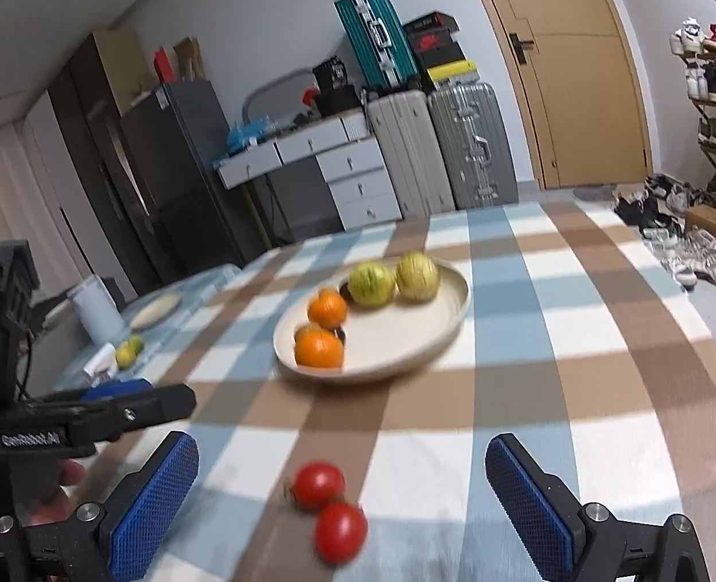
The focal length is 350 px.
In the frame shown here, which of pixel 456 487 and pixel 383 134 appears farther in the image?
pixel 383 134

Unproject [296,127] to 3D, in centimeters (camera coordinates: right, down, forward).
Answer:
(-37.3, -105.4, 205.2)

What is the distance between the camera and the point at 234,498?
21.8cm

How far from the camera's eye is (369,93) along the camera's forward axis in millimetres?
1786

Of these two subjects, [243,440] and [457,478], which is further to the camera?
[243,440]

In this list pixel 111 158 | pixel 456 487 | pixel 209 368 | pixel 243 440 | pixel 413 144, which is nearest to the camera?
pixel 456 487

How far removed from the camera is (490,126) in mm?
1640

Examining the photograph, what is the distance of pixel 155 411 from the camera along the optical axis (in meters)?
0.165

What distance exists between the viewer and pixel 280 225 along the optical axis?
254.3cm

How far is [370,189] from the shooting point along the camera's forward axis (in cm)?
202.4

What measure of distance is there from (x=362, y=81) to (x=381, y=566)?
235.3cm

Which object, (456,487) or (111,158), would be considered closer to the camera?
(456,487)

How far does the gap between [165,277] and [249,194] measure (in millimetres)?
1131

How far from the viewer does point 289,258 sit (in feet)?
2.282

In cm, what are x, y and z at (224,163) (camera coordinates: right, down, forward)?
(-86.4, -87.1, 211.4)

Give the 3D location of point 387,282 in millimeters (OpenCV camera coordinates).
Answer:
(32, -10, 380)

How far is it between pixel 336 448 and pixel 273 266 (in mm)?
502

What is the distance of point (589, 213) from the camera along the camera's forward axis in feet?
1.542

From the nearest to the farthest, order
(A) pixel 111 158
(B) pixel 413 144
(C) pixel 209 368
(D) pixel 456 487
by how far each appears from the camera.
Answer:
(D) pixel 456 487 < (C) pixel 209 368 < (B) pixel 413 144 < (A) pixel 111 158

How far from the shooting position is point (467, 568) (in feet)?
0.434

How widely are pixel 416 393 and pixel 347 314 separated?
0.158 meters

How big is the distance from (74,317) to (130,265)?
1.989 metres

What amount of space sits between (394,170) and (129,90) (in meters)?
2.262
